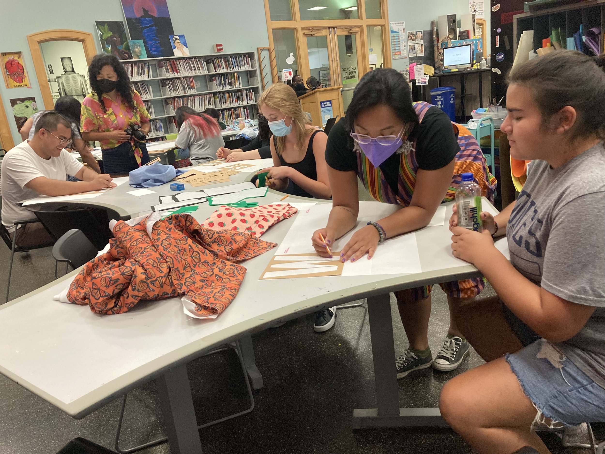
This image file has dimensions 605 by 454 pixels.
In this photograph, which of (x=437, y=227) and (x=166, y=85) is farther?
(x=166, y=85)

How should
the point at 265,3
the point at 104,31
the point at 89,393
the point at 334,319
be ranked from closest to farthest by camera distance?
1. the point at 89,393
2. the point at 334,319
3. the point at 104,31
4. the point at 265,3

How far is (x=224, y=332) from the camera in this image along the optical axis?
3.36ft

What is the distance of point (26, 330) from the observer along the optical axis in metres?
1.14

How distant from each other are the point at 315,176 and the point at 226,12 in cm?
744

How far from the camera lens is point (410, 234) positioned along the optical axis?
57.1 inches

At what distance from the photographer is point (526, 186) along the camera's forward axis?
3.77 ft

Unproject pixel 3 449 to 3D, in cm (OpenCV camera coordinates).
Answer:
(-125, 93, 181)

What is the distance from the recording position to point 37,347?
105 cm

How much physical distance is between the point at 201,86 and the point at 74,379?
27.4ft

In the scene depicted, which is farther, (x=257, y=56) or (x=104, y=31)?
(x=257, y=56)

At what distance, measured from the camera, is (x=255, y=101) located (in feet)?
30.3

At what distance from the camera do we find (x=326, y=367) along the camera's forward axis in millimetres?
2100

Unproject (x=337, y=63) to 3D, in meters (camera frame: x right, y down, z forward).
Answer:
(0.86, -3.98, 10.54)

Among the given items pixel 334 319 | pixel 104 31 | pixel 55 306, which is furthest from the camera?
pixel 104 31

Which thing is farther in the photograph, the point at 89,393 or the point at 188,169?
the point at 188,169

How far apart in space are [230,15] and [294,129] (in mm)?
7291

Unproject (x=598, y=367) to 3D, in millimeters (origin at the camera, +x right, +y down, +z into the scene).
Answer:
(631, 300, 920)

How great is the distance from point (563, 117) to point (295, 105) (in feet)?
5.69

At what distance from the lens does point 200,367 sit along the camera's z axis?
222cm

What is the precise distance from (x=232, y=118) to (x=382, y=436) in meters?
8.01

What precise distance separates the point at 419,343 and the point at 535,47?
8.95 feet

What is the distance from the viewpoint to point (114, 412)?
6.35ft
